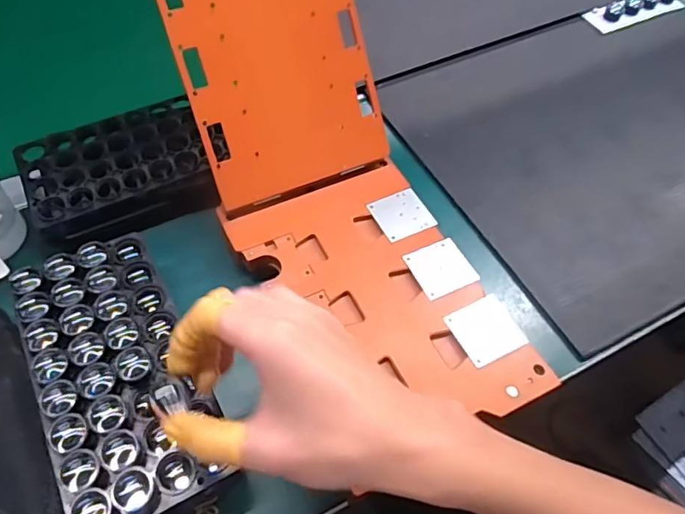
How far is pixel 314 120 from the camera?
444mm

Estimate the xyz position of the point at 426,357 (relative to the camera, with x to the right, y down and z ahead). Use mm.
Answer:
(60, 72, 397)

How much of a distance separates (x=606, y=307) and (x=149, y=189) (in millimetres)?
406

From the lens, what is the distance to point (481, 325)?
41.1cm

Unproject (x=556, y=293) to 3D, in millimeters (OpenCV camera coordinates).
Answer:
(181, 30, 468)

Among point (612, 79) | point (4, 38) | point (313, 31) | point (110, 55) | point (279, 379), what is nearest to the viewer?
point (279, 379)

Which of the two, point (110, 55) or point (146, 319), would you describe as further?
point (110, 55)

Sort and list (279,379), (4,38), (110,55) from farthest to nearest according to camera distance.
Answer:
(110,55) → (4,38) → (279,379)

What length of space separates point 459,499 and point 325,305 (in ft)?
0.59

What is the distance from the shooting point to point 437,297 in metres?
0.42

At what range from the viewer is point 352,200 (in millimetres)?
466

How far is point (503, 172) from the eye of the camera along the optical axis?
0.54 metres

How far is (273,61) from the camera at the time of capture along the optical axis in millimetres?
420

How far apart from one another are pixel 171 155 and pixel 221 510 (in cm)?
28.8

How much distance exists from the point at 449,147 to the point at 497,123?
7.1 cm

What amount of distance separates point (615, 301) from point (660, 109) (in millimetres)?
252

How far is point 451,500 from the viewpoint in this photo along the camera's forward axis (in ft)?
0.87

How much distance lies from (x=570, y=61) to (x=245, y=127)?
16.89 inches

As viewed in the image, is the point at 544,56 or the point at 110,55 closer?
the point at 544,56

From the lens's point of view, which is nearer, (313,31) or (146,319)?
(146,319)

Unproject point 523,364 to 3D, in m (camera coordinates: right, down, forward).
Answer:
(0.131, 0.078, 0.403)

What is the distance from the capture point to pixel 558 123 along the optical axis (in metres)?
0.57

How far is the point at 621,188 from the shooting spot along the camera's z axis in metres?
0.53
